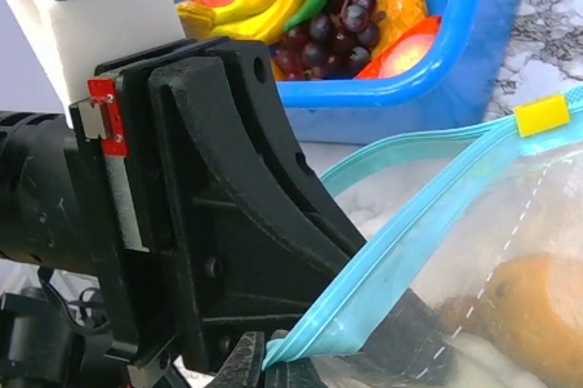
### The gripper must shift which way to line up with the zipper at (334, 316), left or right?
Right

